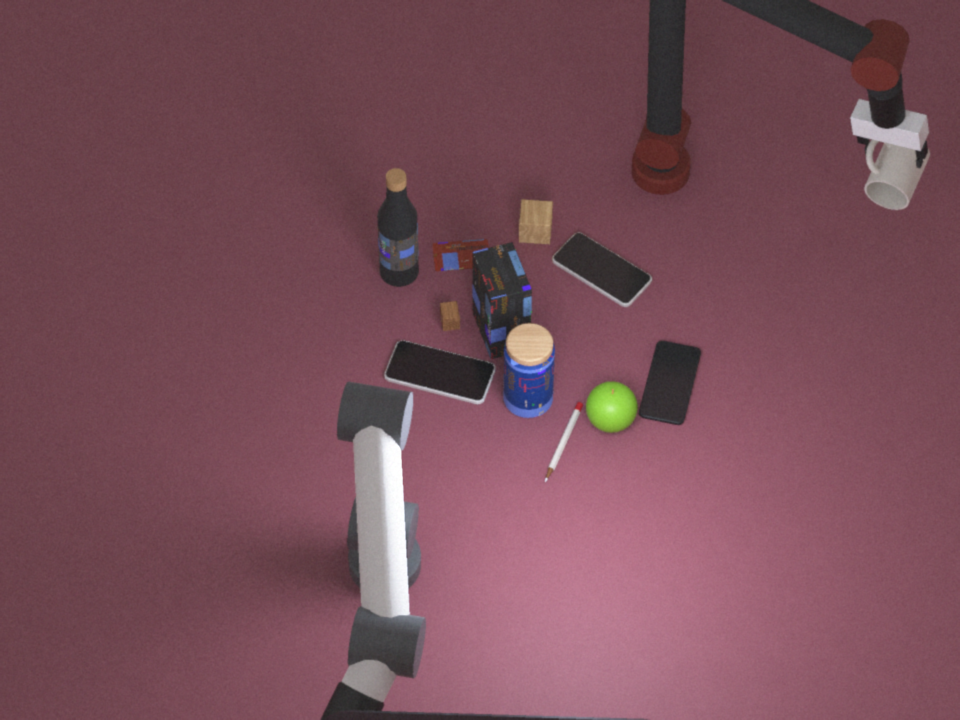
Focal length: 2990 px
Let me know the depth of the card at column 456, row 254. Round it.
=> Around 4.6 metres
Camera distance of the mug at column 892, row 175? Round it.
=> Around 4.5 metres
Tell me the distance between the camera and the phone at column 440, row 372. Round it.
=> Around 4.5 metres
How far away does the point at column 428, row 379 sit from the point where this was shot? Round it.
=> Around 4.4 metres
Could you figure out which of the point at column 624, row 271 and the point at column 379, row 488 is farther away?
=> The point at column 624, row 271
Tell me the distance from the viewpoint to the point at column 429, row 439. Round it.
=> Around 4.4 metres
